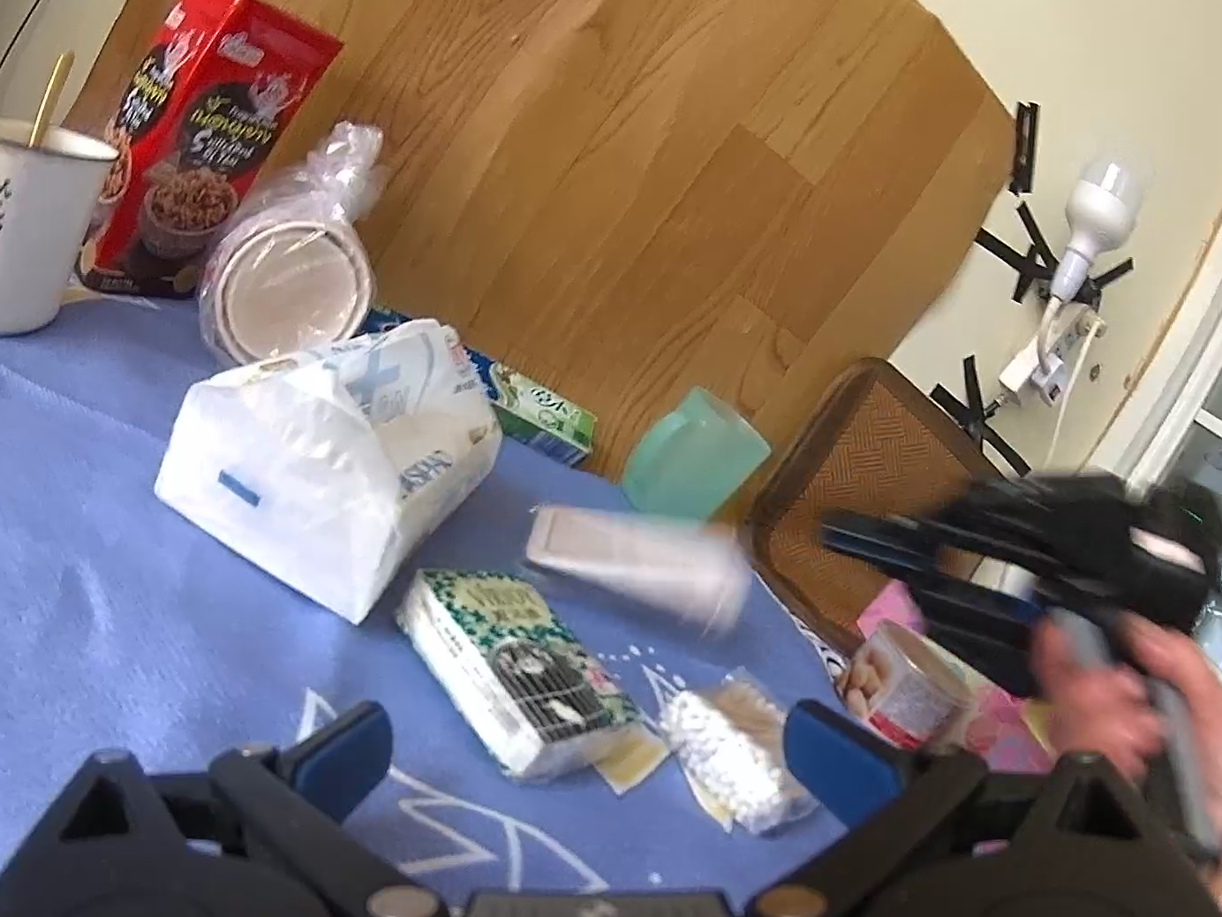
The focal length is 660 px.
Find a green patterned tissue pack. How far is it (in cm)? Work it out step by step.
Position in the image: (521, 664)
Endpoints: (434, 569), (592, 766)
Size in pixels = sqrt((592 - 434)^2 + (766 - 569)^2) = 253 px
True size: about 8.3 cm
Distance = focal length * true size / size in pixels = 660 * 8.3 / 253 = 21.7 cm
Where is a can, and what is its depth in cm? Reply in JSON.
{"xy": [903, 682], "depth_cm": 37.3}
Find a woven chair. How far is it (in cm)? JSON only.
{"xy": [865, 469], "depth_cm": 61.0}
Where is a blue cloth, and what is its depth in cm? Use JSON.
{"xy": [33, 568], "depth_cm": 12.7}
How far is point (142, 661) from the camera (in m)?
0.134
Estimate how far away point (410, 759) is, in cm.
16.8
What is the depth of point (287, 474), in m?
0.172
